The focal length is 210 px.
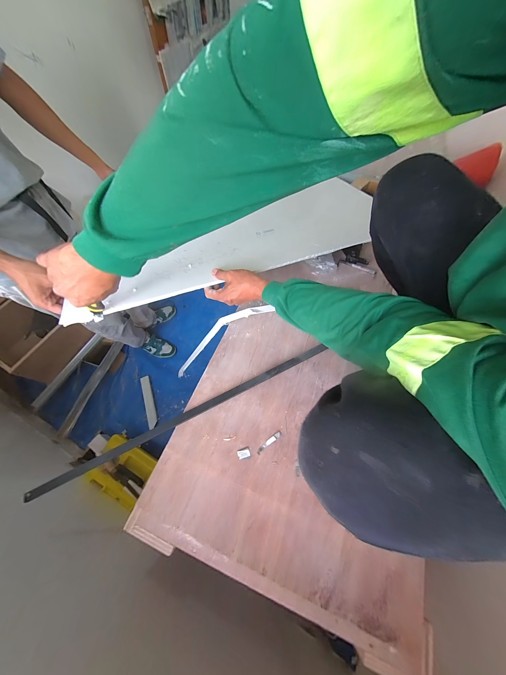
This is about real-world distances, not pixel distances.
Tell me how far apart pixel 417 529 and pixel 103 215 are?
1.365 feet

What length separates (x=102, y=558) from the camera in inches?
27.41

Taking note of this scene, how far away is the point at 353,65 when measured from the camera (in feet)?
0.428

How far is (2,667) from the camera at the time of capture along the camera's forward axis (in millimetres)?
436

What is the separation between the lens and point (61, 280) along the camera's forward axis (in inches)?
12.50

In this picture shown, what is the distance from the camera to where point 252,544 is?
442 millimetres

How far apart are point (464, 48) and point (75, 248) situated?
387 millimetres

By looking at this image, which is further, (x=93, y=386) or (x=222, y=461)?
(x=93, y=386)

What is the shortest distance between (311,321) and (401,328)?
15.3cm

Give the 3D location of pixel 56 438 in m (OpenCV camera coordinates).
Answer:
(-0.977, 0.501, 1.061)

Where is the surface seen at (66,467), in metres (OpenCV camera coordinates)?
(-0.821, 0.571, 0.941)

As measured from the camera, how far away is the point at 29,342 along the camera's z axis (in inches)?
49.28

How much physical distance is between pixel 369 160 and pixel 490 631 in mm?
844

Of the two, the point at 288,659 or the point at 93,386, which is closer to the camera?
the point at 288,659

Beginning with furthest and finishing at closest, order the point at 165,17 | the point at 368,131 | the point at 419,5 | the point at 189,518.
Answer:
the point at 165,17 → the point at 189,518 → the point at 368,131 → the point at 419,5

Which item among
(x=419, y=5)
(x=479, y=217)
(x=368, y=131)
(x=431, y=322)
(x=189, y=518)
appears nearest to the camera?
(x=419, y=5)

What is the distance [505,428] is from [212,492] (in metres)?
0.517

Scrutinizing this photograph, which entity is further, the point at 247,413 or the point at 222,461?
the point at 247,413

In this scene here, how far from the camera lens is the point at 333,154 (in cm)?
18.3

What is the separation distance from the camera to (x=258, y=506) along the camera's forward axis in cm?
47.0

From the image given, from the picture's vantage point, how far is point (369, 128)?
16.2cm

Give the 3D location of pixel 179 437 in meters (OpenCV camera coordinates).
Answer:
(-0.181, 0.246, 0.528)

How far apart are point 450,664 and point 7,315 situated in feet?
6.523
